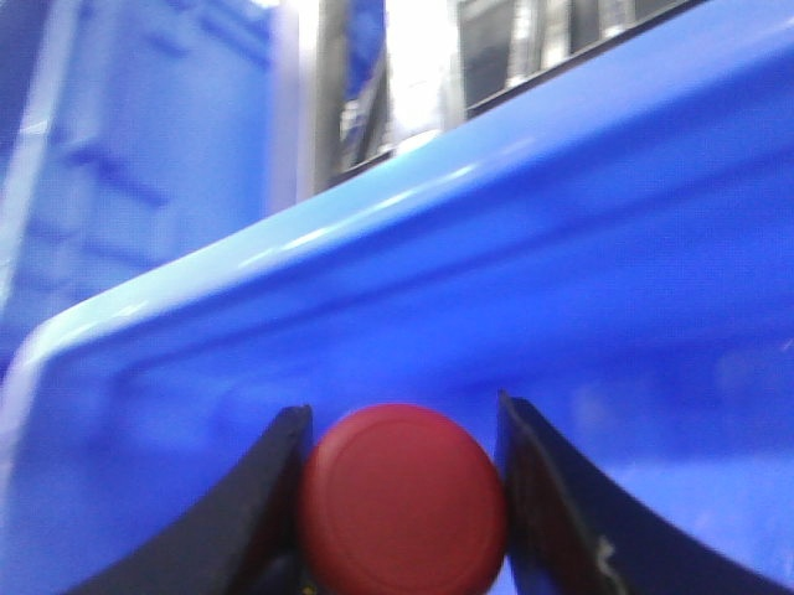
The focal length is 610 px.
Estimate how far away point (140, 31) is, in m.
0.358
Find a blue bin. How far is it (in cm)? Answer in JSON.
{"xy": [579, 253], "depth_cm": 14.9}
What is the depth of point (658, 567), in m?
0.064
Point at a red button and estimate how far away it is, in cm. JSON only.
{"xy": [403, 496], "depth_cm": 9.4}
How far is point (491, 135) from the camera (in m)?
0.119
